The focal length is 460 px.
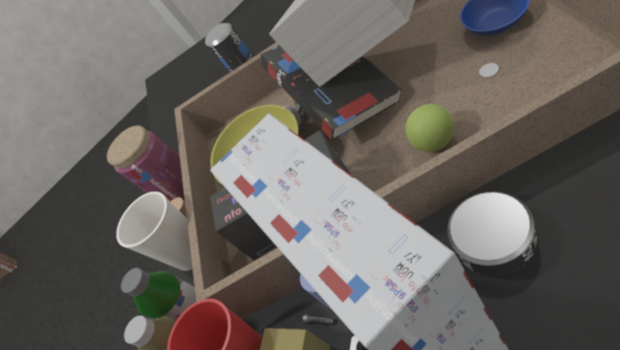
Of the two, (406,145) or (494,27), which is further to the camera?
(494,27)

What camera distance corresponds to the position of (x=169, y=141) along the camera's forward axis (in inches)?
35.88

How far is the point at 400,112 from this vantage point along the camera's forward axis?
2.161 ft

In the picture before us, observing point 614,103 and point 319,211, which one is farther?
point 614,103

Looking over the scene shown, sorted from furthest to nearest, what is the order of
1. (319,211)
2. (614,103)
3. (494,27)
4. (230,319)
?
(494,27), (614,103), (230,319), (319,211)

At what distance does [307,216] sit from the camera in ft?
0.845

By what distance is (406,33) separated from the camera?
2.464 ft

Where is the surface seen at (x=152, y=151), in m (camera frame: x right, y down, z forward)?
(-0.243, -0.036, 0.719)

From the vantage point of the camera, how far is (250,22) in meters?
1.030

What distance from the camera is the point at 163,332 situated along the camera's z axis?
1.685 feet

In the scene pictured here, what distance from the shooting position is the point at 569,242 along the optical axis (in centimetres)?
45.5

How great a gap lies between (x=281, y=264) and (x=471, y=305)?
0.316 meters

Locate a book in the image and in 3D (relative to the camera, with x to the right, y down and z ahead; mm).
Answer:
(336,95), at (37, -112, 647)

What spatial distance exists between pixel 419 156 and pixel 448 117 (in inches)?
2.65

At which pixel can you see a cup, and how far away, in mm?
(166, 235), 618 mm

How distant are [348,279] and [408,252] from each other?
0.032 m

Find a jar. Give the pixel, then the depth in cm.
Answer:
[147,162], 71.6 cm

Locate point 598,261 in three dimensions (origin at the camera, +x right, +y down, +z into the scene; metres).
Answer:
(0.275, 0.082, 0.433)

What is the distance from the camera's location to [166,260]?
0.651 m

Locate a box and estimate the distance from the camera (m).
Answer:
(366, 260), 0.224 m

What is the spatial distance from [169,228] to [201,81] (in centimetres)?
45.4
